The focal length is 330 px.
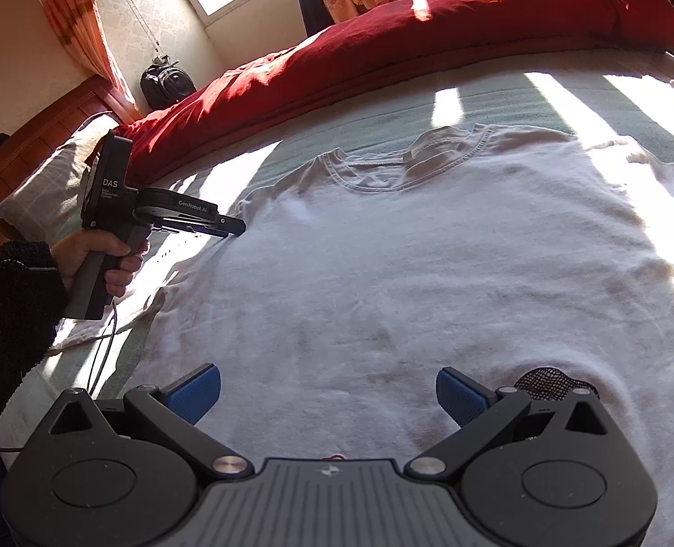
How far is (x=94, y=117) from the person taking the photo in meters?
1.042

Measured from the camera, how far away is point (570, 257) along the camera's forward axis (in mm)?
168

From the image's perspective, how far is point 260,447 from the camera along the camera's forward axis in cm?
17.5

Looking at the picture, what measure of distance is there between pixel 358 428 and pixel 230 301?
0.168 metres

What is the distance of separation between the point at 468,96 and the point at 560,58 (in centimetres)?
25.5

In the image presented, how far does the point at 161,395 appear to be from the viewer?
0.087m

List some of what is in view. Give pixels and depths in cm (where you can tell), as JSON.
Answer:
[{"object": "red duvet", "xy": [386, 39], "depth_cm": 51.0}, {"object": "pillow", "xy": [39, 184]}]

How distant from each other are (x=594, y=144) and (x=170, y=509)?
13.80 inches

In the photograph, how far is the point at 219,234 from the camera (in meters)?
0.359

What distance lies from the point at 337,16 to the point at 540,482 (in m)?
1.790

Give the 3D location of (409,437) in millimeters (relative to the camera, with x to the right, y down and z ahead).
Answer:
(36, 79, 147)

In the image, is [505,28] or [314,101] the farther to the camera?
[314,101]

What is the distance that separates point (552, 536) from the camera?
0.031 meters

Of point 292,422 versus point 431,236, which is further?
point 431,236

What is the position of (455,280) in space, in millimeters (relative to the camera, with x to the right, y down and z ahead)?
(73, 4, 197)

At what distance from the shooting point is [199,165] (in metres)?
0.720

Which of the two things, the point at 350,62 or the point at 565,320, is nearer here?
the point at 565,320

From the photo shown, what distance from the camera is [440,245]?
0.223m
